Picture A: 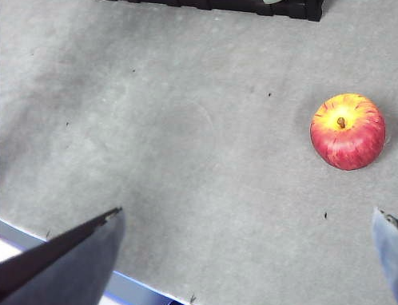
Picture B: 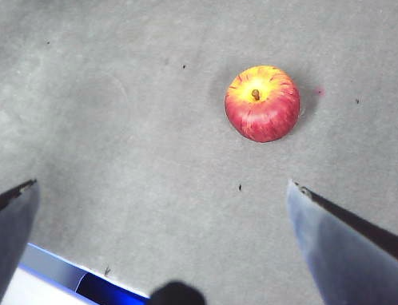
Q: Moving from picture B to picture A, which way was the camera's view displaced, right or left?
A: left
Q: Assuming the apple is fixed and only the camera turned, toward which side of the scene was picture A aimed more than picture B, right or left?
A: left
